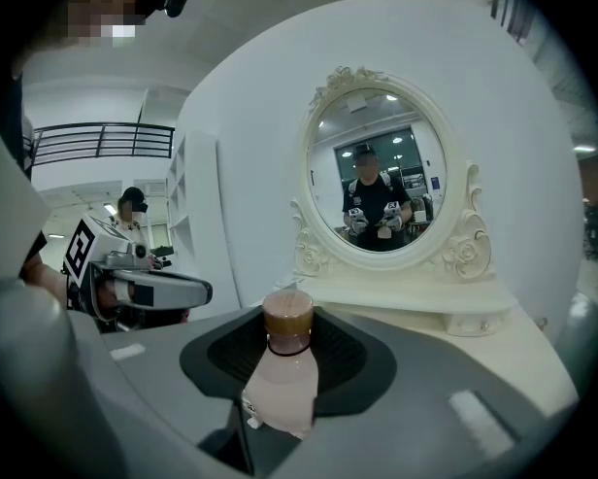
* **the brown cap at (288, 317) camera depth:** 3 in
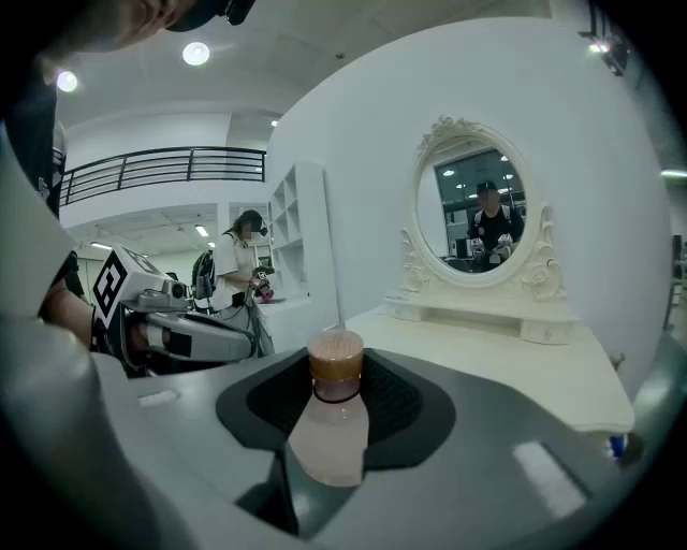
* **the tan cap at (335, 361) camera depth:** 3 in
